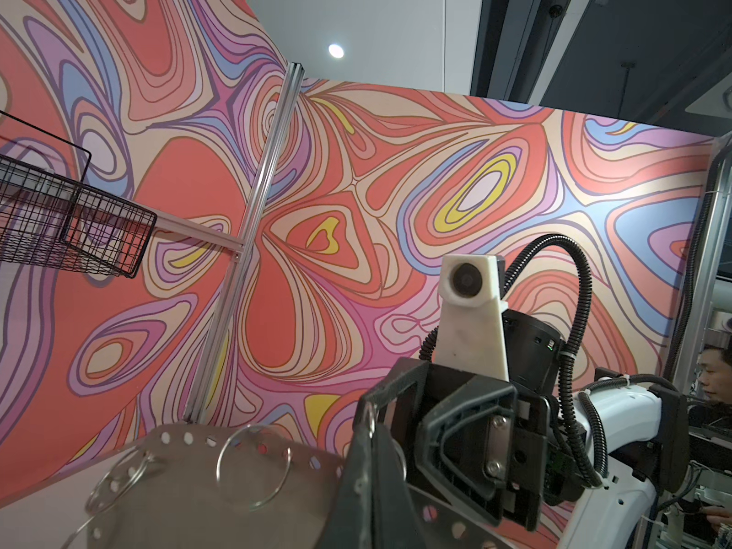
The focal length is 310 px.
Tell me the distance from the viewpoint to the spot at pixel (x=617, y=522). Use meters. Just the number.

0.375

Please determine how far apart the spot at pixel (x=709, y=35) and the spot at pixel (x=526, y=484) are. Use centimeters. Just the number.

327.8

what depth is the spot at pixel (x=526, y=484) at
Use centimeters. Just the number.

16.9

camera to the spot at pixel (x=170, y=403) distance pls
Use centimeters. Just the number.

77.6

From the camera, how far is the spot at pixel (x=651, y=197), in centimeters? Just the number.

65.1

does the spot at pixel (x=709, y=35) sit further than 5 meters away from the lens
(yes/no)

no

